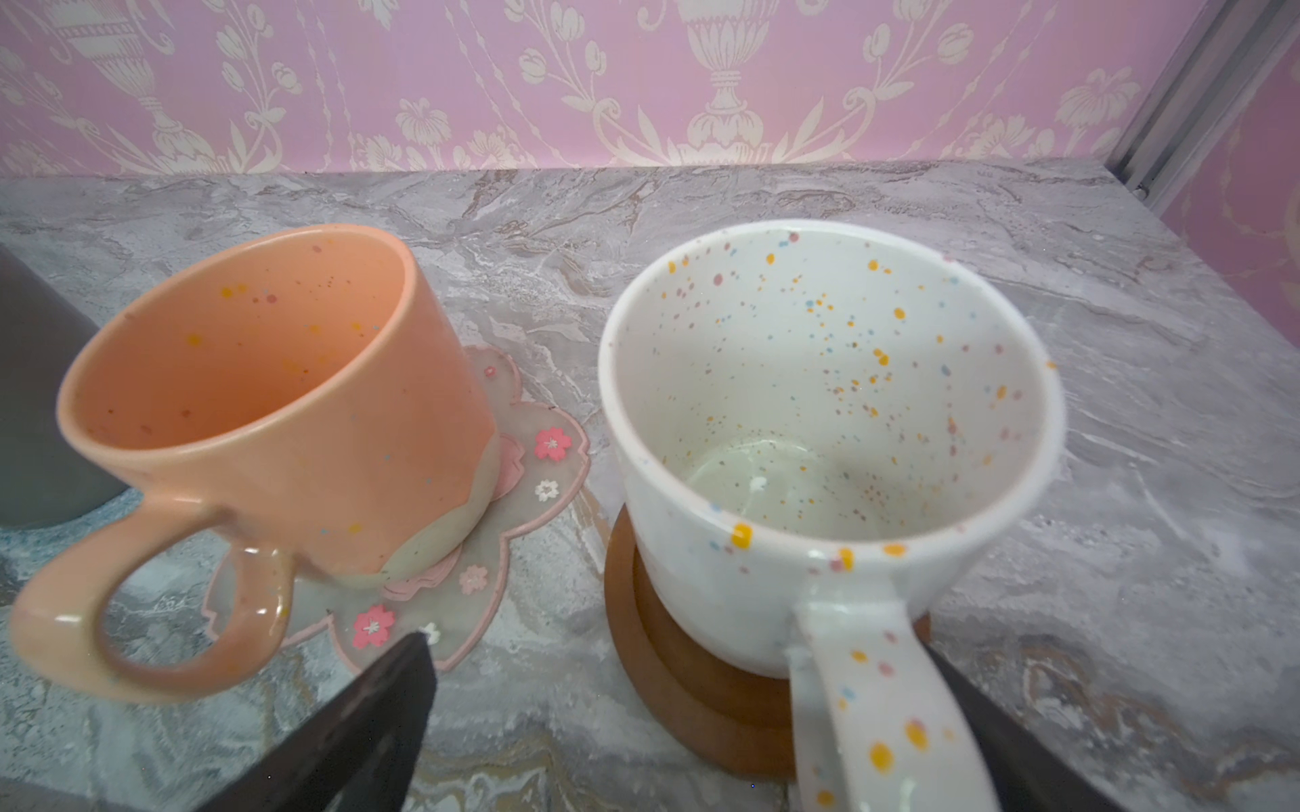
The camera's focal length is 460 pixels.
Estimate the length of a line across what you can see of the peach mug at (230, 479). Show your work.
Actual size ≈ 9.0 cm
Edges: (126, 309), (293, 582)
Apparent size = sqrt((293 - 126)^2 + (582 - 309)^2) = 320 px
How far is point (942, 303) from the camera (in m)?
0.11
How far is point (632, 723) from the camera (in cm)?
14.4
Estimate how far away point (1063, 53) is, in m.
0.33
